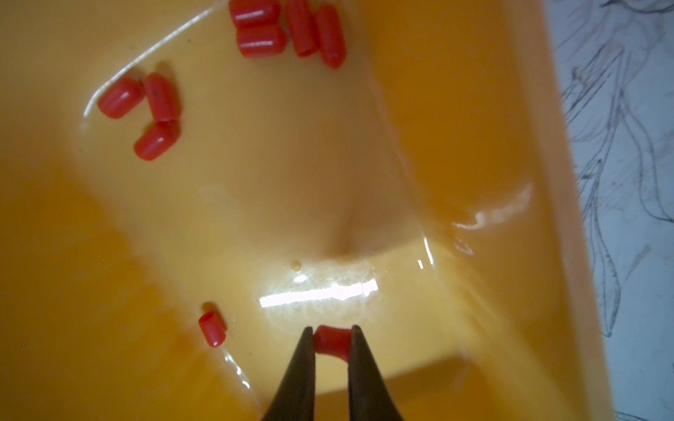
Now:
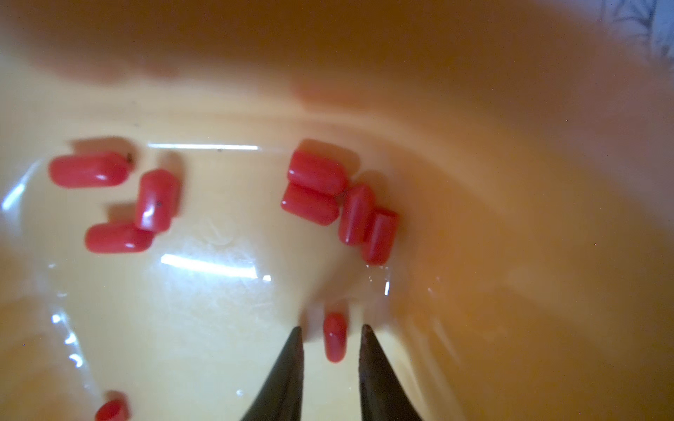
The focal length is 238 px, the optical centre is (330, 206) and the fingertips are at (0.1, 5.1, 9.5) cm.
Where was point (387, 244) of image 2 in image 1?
[334, 31]
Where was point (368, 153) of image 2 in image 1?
out of view
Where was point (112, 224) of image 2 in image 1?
[146, 132]
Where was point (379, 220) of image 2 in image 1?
[320, 16]
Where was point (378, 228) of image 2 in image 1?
[323, 24]
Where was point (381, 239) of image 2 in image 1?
[330, 32]
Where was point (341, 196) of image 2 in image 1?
[281, 18]
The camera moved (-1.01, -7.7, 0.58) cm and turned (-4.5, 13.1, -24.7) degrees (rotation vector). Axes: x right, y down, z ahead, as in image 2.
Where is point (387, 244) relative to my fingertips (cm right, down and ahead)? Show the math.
Same point in image 1: (334, 31)
Lens distortion: small
Without the rotation = (334, 31) rotated by (4.5, -13.1, 24.7) degrees = (361, 11)
Parallax in y = 11 - 244 = -233 px
Pixels from centre = 11 - 206 = -195 px
Depth = (focal length * move down - pixels from centre * move ahead) / parallax = (238 * (-7.7) - (-195) * 0.58) / (-233) = (-1832.6 - (-113.1)) / (-233) = -1719.5 / (-233) = 7.4 cm
Right of the camera = (x - centre x) * depth / focal length = (387 - 330) * 7.4 / 238 = 1.8 cm
Down from the camera = (y - centre y) * depth / focal length = (244 - 206) * 7.4 / 238 = 1.2 cm
Offset = (right, down, depth) - fingertips = (1.8, 1.2, 7.4) - (0.1, 5.1, 9.5) = (1.7, -3.9, -2.1) cm
Between the fingers? no
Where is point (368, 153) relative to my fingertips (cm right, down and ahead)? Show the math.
Same point in image 1: out of view, so can't triangulate
Depth by eye ≈ 7.6 cm
Right of the camera = (x - centre x) * depth / focal length = (368 - 330) * 7.6 / 238 = 1.2 cm
Down from the camera = (y - centre y) * depth / focal length = (153 - 206) * 7.6 / 238 = -1.7 cm
Offset = (right, down, depth) - fingertips = (1.2, -1.7, 7.6) - (0.1, 5.1, 9.5) = (1.1, -6.8, -1.9) cm
Between the fingers? no
